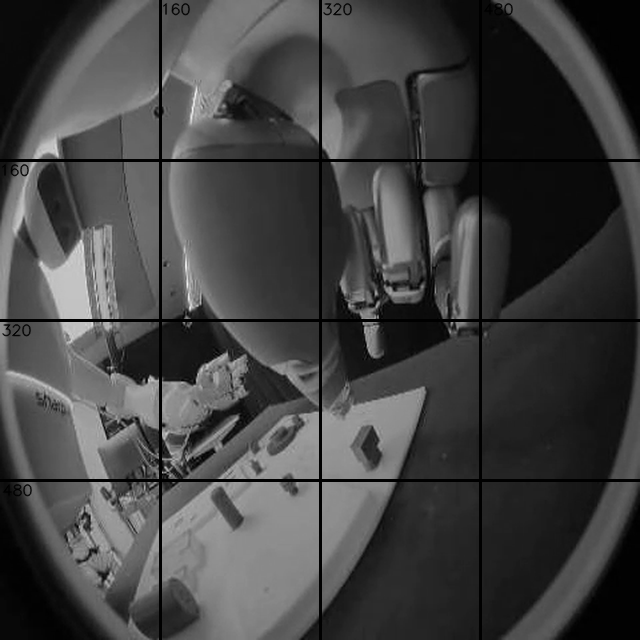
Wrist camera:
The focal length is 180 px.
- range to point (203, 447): 123.1cm.
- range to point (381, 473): 11.9cm.
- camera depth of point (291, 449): 25.3cm.
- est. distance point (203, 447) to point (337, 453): 171.5cm.
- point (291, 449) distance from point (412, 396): 19.3cm.
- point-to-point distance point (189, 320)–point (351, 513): 338.5cm.
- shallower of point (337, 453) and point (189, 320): Point (337, 453).
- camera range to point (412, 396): 17.9cm.
